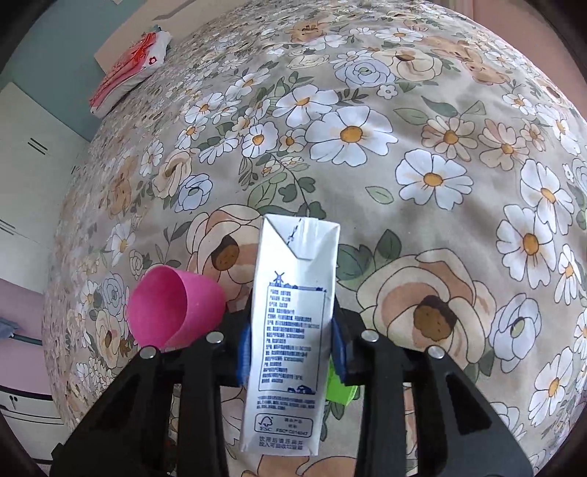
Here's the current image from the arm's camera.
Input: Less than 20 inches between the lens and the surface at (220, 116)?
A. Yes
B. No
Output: A.
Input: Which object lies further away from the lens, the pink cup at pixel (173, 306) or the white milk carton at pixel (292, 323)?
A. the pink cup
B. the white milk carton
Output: A.
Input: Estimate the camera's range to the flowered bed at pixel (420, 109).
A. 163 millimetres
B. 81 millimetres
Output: A.
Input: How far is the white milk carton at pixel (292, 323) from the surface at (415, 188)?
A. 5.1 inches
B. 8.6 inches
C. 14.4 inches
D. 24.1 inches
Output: A.
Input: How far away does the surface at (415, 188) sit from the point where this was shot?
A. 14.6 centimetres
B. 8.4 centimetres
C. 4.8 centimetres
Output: A.
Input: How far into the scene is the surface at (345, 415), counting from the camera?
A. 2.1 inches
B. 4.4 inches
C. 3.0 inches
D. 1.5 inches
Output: B.
